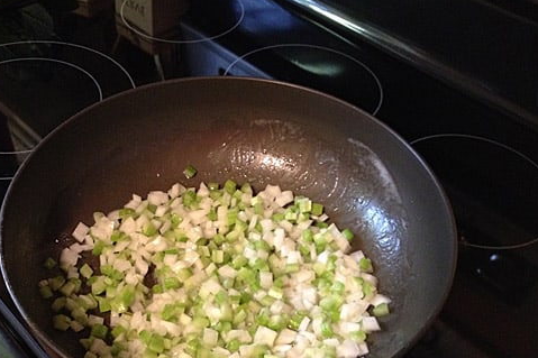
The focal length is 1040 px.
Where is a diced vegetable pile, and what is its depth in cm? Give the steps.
Position in the image: (218, 295)
Endpoints: (39, 285), (386, 305)
Size in pixels = √((386 − 39)² + (305 − 285)²) = 348 px
Physical size ≈ 25.8 cm
Distance from the camera = focal length × physical size ÷ size in pixels = 1040 × 25.8 ÷ 348 = 77.1 cm
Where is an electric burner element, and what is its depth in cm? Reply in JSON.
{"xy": [5, 101], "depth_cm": 93.7}
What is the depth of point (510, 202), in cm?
82.7
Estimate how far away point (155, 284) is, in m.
0.789
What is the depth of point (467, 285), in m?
0.769
